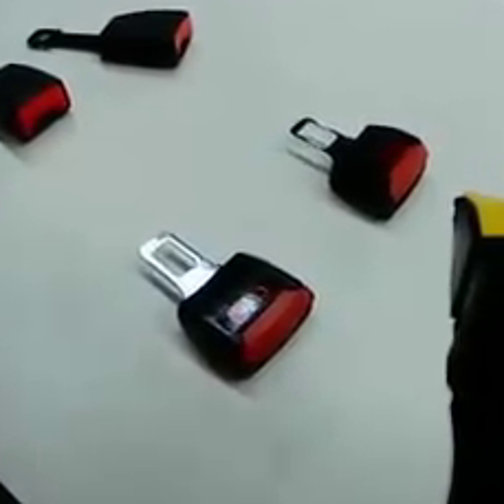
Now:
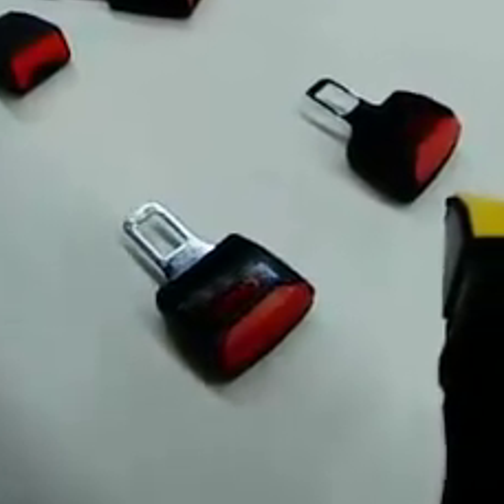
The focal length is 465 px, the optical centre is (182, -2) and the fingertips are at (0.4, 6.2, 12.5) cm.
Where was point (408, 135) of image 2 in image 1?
[381, 162]
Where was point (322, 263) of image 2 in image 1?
[317, 273]
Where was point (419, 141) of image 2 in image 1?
[391, 167]
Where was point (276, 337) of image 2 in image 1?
[284, 337]
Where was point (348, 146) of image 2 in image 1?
[330, 175]
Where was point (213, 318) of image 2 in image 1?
[229, 325]
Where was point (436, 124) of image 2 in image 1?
[406, 151]
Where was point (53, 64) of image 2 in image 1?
[55, 113]
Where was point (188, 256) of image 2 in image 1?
[200, 275]
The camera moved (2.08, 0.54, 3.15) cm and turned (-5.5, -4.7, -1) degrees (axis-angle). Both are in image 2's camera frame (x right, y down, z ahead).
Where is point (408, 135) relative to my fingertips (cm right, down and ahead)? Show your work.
Match in image 1: (381, 162)
Lens distortion: too large to triangulate
Depth ≈ 19.4 cm
Right of the camera ≈ 10.6 cm
Down from the camera ≈ 6.5 cm
Offset = (right, down, depth) − fingertips = (10.6, 6.5, 19.4) − (0.4, 6.2, 12.5) = (10.2, 0.3, 6.9) cm
Is that point where the fingertips would close? no
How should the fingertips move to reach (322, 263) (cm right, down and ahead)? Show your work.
Match in image 1: (317, 273)
Lens distortion: too large to triangulate
Depth ≈ 17.7 cm
Right of the camera ≈ 6.3 cm
Down from the camera ≈ 11.9 cm
Offset = (right, down, depth) − fingertips = (6.3, 11.9, 17.7) − (0.4, 6.2, 12.5) = (5.9, 5.7, 5.2) cm
Is that point where the fingertips would close? no
